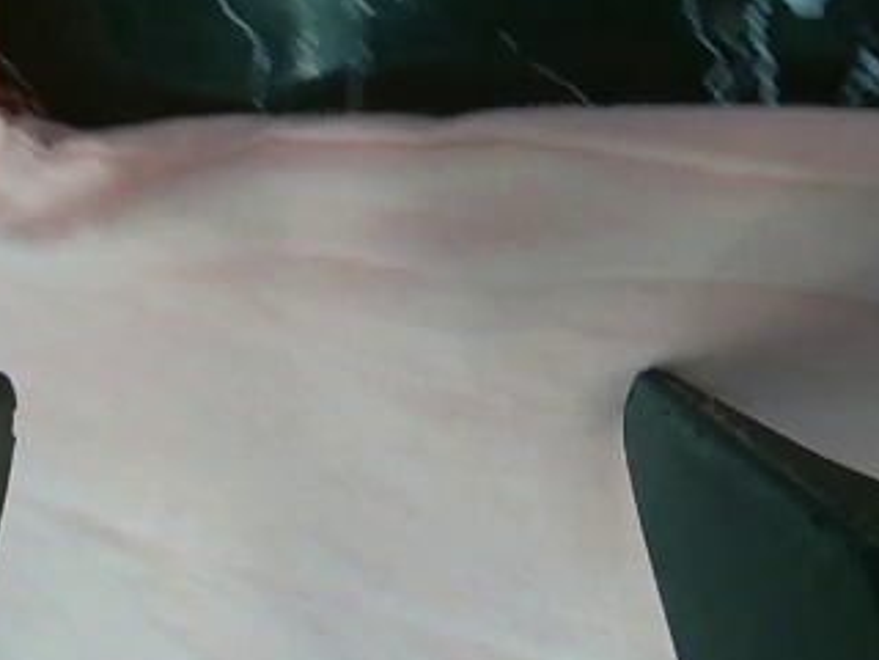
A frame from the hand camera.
Query: Tell me how far the end effector's fingertips are from the cloth at 322,636. Report lengths in millimetres.
Result: about 105 mm
